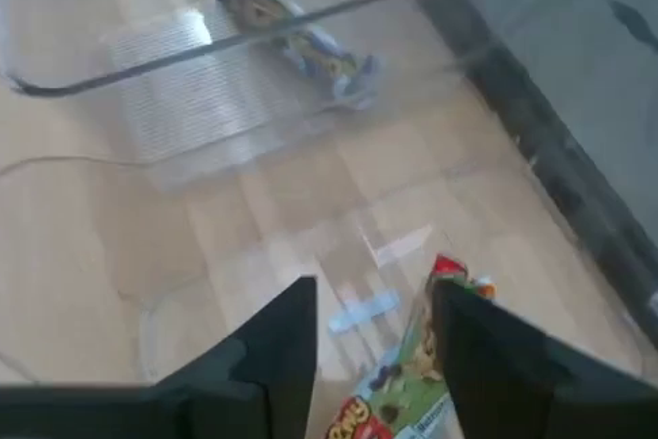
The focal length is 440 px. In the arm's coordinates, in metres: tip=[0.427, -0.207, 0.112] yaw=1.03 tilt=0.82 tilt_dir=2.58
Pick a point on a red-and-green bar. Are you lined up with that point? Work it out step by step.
Red-and-green bar: pixel (396, 405)
Spot straight below the gripper: (350, 378)
Offset right in the image ≈ 0.017 m
Offset up in the image ≈ -0.014 m
Image right, in the arm's axes = (cos(yaw), sin(yaw)) = (cos(1.03), sin(1.03)) = (0.515, 0.857)
Image up, in the arm's axes = (-sin(yaw), cos(yaw)) = (-0.857, 0.515)
Move = offset right × image right + offset up × image up = 0.017 × (0.515, 0.857) + (-0.014) × (-0.857, 0.515) = (0.021, 0.007) m
Target = tip + move = (0.427, -0.207) + (0.021, 0.007) = (0.448, -0.200) m
Length of the move = √(0.021² + 0.007²) = 0.022 m
Lined up (within 0.02 m)? 0.022 ≥ 0.02, so no
